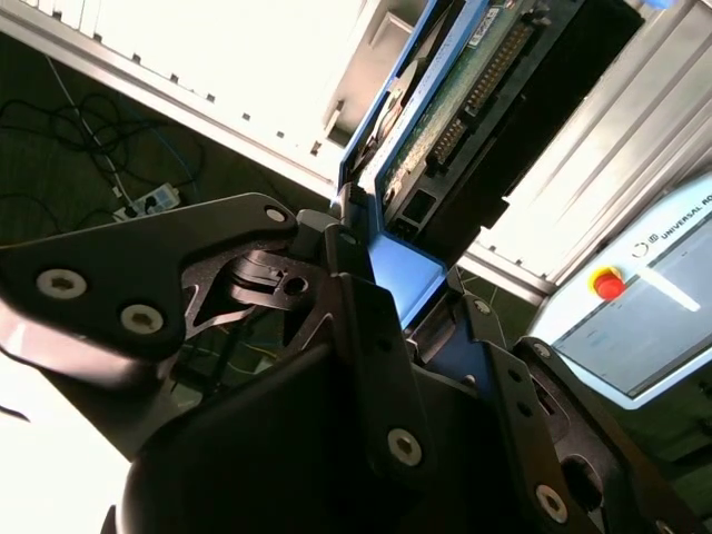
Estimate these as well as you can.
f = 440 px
**Question:** Depth of the blue rail near (411, 125) from the viewer?
**Answer:** About 6.0 inches.

**Question:** Give the 3D distance separating the spot at (437, 112) and the blue rail near (411, 125).
**Answer:** About 0.8 inches.

**Question:** What's the distance from my viewpoint to the spot at (140, 155)?
**Answer:** About 52.2 inches.

**Question:** Along the viewing direction, how far away is the spot at (102, 179)?
**Answer:** About 53.8 inches.

**Question:** What depth would a depth sensor at the camera report for the spot at (437, 112)?
**Answer:** About 5.3 inches.

**Question:** What depth does the camera see the spot at (434, 218) at?
**Answer:** About 5.0 inches.

**Question:** distance camera the spot at (403, 445)
**Answer:** About 2.7 inches.

